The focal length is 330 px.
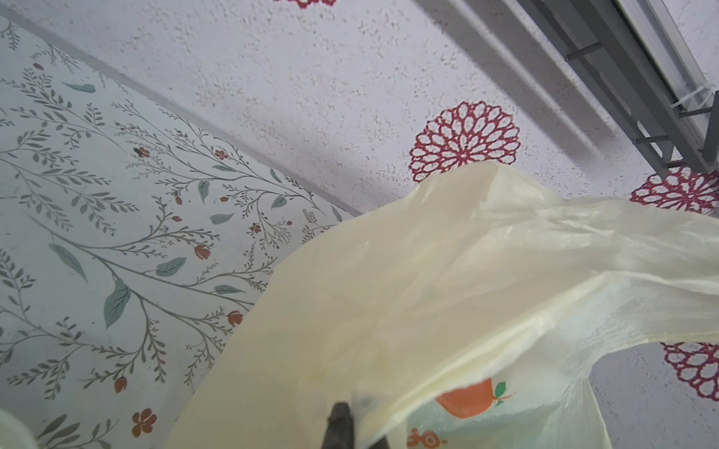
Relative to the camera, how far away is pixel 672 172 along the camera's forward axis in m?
0.519

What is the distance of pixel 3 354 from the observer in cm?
21.7

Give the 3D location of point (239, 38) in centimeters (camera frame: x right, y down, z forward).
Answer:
(-14.6, -21.2, 40.9)

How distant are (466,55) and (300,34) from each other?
0.208 meters

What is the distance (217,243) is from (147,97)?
0.204m

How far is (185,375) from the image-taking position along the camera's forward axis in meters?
0.272

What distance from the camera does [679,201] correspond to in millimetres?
550

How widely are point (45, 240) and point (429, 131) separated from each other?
17.60 inches

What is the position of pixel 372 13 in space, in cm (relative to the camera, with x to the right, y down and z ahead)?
(1.5, -23.2, 39.4)

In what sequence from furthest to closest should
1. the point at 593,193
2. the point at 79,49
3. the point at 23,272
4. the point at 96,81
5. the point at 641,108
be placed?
the point at 593,193 → the point at 79,49 → the point at 96,81 → the point at 641,108 → the point at 23,272

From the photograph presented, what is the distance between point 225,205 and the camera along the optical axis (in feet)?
1.297

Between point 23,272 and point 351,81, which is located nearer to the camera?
point 23,272

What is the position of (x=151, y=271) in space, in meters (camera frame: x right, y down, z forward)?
(-0.189, 0.041, 0.302)

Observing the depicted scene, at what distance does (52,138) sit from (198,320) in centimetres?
21.5

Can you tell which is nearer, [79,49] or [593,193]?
[79,49]

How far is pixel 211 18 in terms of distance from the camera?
0.395 metres

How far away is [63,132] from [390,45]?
1.186ft

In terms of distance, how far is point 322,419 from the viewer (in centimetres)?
11.0

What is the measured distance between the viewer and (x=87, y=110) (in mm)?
355

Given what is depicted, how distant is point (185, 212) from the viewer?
357 millimetres

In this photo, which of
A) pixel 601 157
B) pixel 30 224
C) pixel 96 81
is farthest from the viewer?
pixel 601 157

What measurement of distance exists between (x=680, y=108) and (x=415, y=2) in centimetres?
35.6

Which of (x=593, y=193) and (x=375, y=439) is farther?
(x=593, y=193)
